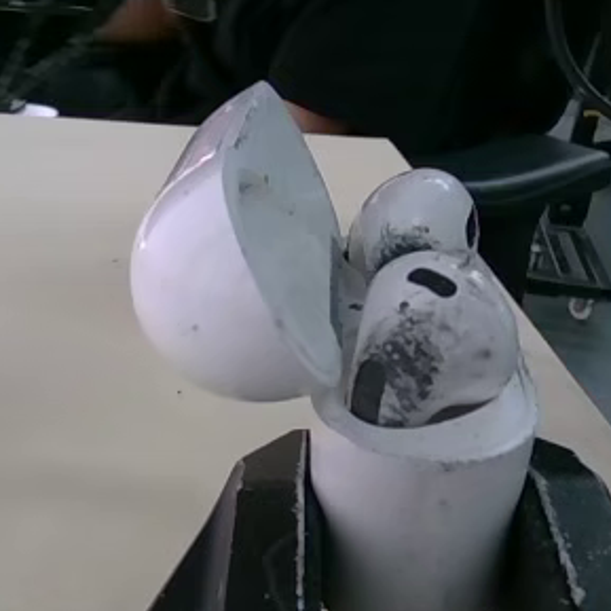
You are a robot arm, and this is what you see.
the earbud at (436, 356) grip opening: 0.014 m
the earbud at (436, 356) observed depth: 0.066 m
